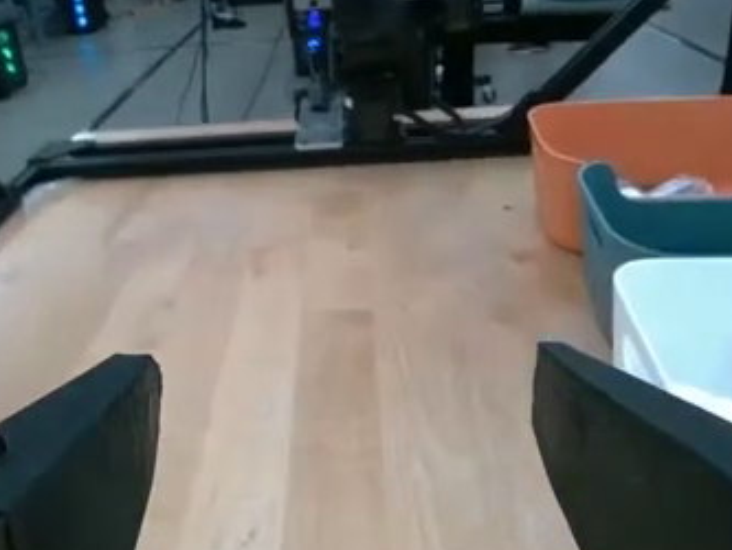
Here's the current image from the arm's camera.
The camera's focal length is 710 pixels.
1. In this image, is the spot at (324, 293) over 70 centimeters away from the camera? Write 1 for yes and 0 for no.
0
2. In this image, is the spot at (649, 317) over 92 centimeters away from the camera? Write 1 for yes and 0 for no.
0
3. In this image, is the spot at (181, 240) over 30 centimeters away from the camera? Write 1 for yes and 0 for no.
1
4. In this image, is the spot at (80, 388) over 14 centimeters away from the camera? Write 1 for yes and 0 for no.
0
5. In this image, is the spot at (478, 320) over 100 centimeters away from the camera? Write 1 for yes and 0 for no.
0
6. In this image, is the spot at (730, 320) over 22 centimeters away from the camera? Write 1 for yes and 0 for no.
1
